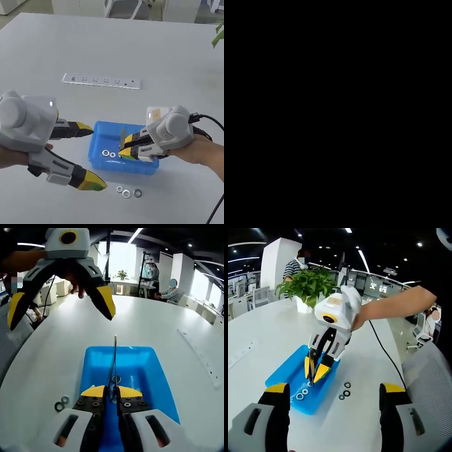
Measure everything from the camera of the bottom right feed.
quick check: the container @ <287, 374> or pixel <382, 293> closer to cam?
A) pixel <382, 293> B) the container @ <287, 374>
B) the container @ <287, 374>
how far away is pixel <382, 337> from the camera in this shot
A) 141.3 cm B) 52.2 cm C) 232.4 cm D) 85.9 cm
B) 52.2 cm
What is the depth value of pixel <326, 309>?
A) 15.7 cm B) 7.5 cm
A) 15.7 cm
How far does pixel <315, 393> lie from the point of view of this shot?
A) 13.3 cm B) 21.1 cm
B) 21.1 cm
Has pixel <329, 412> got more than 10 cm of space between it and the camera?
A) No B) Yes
B) Yes
